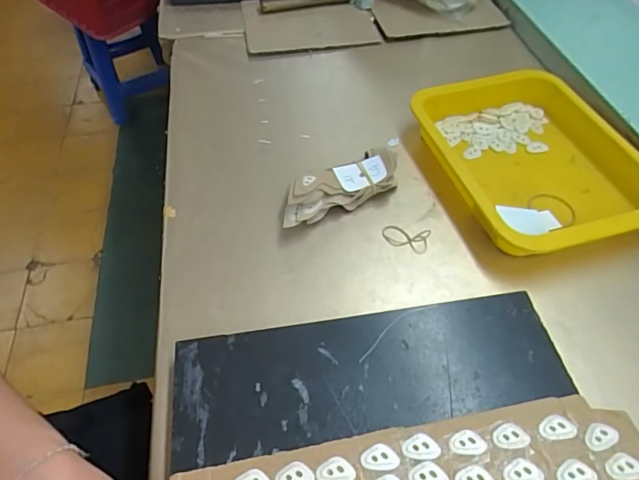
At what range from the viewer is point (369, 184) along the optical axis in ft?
1.600

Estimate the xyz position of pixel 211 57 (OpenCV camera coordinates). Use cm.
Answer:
(-15.9, -26.9, 68.1)

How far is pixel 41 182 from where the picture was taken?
1.504 metres

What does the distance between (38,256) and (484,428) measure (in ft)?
4.492

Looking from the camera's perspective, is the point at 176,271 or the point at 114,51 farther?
the point at 114,51

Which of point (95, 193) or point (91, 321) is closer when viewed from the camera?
point (91, 321)

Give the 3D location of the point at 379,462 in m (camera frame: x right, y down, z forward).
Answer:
(0.041, 0.152, 0.316)

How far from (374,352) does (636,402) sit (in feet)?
0.704

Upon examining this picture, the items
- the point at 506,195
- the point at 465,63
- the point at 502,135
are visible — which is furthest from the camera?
the point at 465,63

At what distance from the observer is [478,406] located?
34.3 cm

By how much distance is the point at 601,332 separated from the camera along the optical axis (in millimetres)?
411

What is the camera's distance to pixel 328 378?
35.6 cm

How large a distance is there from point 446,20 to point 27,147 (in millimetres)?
1486

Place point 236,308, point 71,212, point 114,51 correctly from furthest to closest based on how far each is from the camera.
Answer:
point 114,51 > point 71,212 > point 236,308

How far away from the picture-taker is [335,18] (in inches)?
29.24

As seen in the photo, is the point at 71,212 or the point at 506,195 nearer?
the point at 506,195

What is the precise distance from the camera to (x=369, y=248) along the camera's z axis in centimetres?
46.5

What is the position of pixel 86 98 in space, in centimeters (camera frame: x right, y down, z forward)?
(-88.6, -53.8, 175.1)

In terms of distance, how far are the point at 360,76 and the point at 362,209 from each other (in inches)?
10.25

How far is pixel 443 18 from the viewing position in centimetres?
72.4

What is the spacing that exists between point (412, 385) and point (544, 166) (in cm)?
32.6

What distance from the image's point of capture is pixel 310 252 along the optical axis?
0.464 meters

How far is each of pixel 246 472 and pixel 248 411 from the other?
0.140 ft
